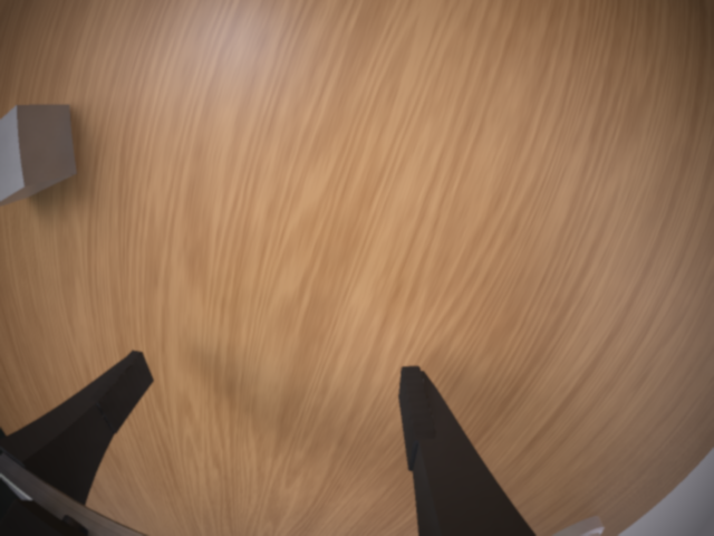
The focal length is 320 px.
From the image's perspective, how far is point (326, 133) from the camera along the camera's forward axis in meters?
0.080

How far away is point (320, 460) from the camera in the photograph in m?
0.130

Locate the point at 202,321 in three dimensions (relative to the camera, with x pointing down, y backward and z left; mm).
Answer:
(19, -102, 55)

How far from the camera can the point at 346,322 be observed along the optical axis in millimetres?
101

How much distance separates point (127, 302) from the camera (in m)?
0.100

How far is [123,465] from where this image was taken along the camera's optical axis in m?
0.151

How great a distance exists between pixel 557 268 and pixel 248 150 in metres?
0.106

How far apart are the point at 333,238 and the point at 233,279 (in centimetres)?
3.5

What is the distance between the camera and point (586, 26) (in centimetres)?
6.2

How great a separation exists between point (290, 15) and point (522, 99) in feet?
0.231

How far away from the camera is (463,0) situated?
6.4 cm

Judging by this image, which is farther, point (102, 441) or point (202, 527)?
point (202, 527)

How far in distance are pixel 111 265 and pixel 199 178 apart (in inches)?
2.12

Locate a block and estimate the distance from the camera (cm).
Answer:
[36,150], 6.0 cm

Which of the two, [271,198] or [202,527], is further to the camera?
[202,527]

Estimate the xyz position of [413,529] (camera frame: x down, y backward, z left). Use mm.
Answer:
(185, -167, -40)

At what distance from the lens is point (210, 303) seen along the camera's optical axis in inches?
3.91

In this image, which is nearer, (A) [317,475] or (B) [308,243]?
(B) [308,243]
